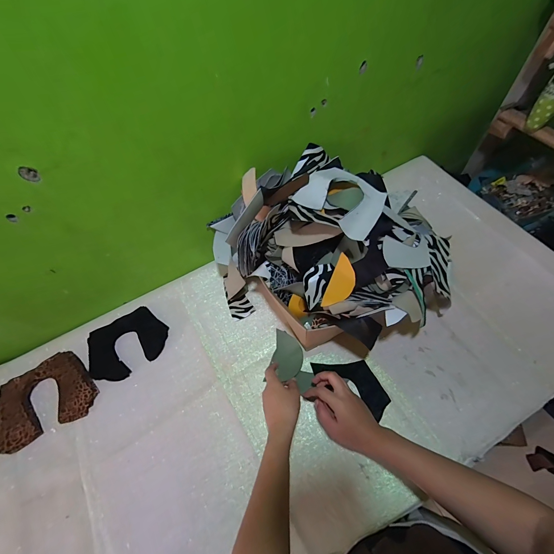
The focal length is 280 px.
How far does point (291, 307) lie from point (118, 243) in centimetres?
35.0

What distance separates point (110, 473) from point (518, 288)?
87.1 cm

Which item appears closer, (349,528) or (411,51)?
(349,528)

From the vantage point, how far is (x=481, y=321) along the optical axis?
57.6 cm

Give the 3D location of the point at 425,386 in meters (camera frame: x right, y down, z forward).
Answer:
(0.277, 0.206, 0.528)

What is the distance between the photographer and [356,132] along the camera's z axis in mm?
639

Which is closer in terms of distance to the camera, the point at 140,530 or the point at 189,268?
the point at 140,530

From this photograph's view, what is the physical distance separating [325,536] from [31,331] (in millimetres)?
657

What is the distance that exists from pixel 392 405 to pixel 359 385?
0.066 meters

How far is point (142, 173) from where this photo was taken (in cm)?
46.9

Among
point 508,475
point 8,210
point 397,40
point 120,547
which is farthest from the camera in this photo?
point 508,475

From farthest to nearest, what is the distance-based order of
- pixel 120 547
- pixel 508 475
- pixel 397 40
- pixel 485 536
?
pixel 508 475 > pixel 397 40 > pixel 120 547 > pixel 485 536

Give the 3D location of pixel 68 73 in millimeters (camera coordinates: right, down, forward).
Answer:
(-249, -242, 342)

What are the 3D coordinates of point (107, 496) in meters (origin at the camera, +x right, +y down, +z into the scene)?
(-0.286, 0.369, 0.476)

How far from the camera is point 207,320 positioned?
24.46 inches

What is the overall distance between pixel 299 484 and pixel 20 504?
46.2 centimetres

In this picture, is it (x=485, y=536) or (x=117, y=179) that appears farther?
(x=117, y=179)

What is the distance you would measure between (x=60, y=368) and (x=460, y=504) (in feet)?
2.305

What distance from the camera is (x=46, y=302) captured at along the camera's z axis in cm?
54.1

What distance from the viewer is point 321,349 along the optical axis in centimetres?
57.0

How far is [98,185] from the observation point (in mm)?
450

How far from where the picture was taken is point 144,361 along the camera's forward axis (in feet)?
1.917

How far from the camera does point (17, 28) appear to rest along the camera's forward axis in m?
0.297
